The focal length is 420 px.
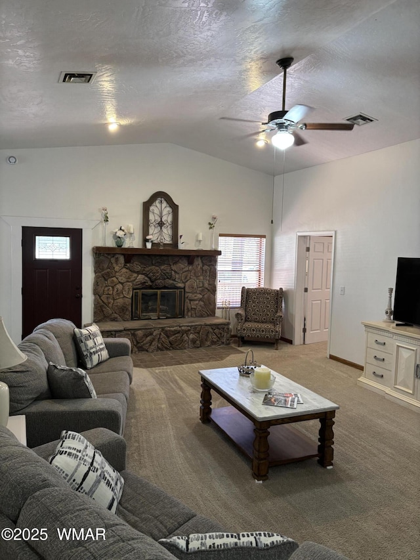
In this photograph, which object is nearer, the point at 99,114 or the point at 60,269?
the point at 99,114

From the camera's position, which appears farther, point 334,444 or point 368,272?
point 368,272

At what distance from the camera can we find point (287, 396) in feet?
10.4

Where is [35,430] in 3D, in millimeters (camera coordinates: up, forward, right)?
(-939, 2600, -1089)

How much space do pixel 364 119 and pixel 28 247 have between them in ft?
15.5

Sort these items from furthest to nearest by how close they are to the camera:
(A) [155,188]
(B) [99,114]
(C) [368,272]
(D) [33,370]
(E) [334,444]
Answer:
1. (A) [155,188]
2. (C) [368,272]
3. (B) [99,114]
4. (E) [334,444]
5. (D) [33,370]

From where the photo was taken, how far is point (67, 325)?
400cm

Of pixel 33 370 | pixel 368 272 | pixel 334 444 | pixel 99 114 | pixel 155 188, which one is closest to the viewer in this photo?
pixel 33 370

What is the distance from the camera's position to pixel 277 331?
22.2ft

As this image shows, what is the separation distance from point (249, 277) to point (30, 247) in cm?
374

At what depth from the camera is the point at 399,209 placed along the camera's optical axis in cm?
504

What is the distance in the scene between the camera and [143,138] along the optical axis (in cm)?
625

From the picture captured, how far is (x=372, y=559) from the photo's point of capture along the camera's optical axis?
6.92ft

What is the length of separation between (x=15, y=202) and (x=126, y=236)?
1.65 metres

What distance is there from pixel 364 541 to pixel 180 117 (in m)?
4.69

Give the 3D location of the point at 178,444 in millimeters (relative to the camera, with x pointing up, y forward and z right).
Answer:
(-1324, 3344, -256)

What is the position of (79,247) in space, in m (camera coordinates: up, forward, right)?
(0.49, 6.31, -1.99)

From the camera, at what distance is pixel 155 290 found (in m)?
6.80

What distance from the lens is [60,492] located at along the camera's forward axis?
1191 millimetres

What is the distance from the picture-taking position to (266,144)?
20.1 ft

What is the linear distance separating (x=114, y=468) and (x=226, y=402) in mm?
2283

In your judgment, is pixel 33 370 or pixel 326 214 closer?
pixel 33 370

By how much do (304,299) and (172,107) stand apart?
3914 millimetres
